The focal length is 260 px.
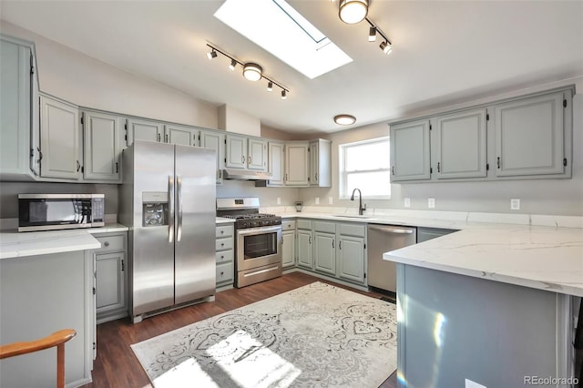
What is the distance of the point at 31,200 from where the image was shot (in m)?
2.33

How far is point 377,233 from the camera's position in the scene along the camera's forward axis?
10.6ft

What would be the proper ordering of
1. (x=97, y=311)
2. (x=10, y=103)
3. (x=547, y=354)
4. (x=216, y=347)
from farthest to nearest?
1. (x=97, y=311)
2. (x=216, y=347)
3. (x=10, y=103)
4. (x=547, y=354)

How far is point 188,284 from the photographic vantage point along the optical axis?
294 cm

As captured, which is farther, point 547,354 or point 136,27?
point 136,27

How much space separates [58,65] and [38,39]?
0.85ft

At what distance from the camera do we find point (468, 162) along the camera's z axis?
113 inches

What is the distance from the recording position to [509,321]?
1056mm

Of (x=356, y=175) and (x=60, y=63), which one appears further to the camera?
(x=356, y=175)

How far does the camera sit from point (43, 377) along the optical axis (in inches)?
60.4

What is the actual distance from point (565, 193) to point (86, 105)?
5.16 meters

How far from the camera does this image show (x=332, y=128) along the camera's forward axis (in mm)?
4500

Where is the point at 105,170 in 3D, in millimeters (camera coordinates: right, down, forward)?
(-2078, -259, 2902)

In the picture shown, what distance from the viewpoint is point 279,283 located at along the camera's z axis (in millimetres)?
3689

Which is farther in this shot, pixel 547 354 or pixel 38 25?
pixel 38 25

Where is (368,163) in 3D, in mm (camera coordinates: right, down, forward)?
(1256, -498, 4246)

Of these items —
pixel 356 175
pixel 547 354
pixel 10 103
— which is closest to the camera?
pixel 547 354

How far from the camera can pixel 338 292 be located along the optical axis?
330 cm

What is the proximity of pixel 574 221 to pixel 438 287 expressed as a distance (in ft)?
7.62

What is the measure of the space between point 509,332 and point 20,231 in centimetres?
348

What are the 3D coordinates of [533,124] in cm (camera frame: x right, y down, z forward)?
(232, -67, 250)

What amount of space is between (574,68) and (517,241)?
1.94m

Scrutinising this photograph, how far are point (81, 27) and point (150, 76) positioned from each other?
872 millimetres
